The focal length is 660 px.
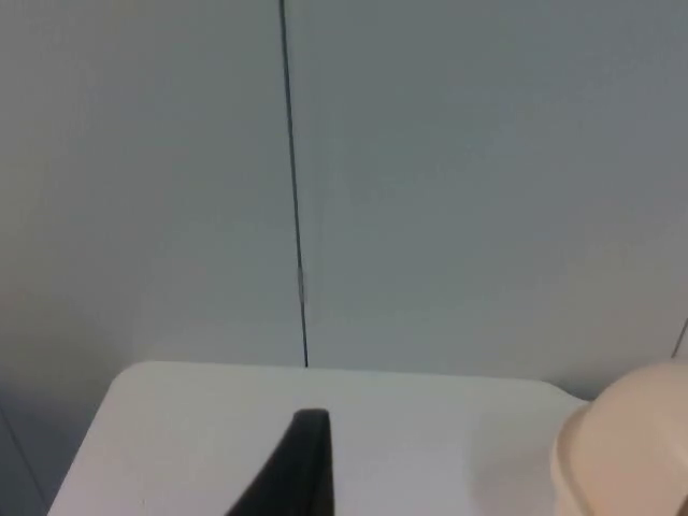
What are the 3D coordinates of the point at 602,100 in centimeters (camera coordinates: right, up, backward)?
(20.7, 13.8, -54.2)

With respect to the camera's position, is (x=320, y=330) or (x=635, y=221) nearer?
(x=635, y=221)

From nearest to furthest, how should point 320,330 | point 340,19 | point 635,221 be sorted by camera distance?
point 340,19
point 635,221
point 320,330

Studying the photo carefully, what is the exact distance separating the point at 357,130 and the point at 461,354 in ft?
0.965

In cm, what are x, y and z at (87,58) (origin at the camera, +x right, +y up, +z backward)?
(-21.4, 17.3, -54.5)

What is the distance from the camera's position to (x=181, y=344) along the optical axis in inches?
29.33

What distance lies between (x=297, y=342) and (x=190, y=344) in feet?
0.396

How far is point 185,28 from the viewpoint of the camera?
1.726ft

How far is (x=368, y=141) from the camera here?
1.894ft

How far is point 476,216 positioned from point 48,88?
39.2 cm

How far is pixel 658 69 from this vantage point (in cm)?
52.3

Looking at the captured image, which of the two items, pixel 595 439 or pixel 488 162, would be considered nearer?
pixel 595 439

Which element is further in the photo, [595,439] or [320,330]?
[320,330]

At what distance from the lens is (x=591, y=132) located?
561 mm

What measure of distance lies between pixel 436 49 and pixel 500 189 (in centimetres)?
14.4

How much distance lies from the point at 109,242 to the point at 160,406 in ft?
0.621

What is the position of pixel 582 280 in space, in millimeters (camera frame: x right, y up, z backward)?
(233, -10, -660)

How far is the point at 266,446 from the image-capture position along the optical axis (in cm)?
67.5

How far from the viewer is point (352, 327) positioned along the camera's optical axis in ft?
2.356

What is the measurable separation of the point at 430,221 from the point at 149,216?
27.0 centimetres

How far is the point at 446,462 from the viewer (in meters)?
0.660

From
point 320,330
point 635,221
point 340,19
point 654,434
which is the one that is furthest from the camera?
point 320,330

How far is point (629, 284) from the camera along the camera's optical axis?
25.93 inches
